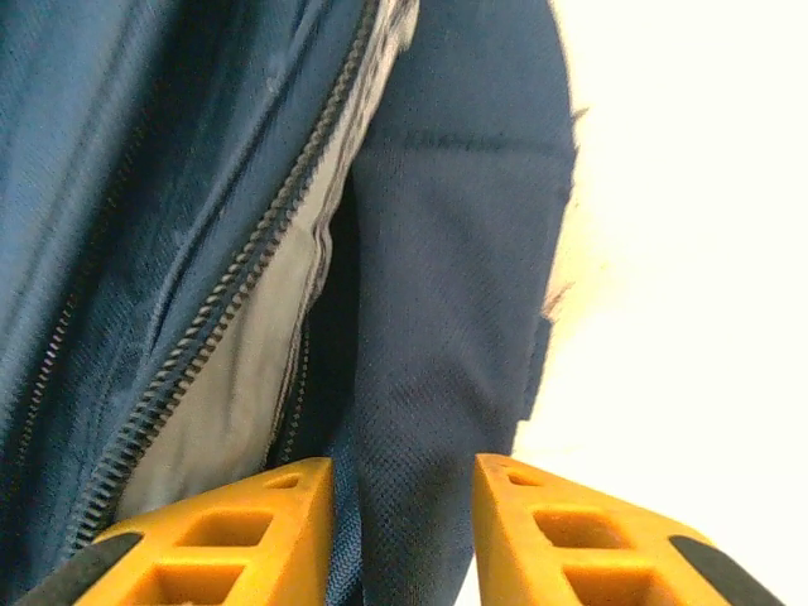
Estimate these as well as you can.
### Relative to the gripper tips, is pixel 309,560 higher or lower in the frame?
lower

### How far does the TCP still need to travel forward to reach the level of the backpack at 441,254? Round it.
3 centimeters

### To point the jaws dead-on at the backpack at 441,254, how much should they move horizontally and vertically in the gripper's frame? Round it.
1 centimeter right / 3 centimeters up

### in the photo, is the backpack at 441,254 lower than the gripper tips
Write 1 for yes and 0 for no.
0

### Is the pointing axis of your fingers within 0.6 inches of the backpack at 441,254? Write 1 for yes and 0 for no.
0

